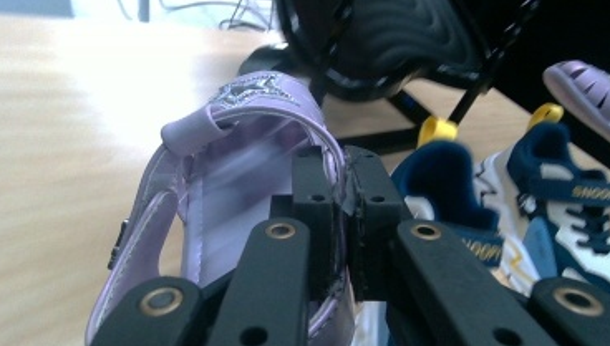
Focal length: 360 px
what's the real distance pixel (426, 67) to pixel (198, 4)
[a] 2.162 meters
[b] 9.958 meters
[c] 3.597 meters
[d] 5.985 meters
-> [a] 2.162 meters
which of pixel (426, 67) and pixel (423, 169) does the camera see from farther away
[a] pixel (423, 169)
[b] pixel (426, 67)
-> [b] pixel (426, 67)
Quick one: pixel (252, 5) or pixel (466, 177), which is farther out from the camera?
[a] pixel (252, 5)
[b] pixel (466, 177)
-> [a] pixel (252, 5)
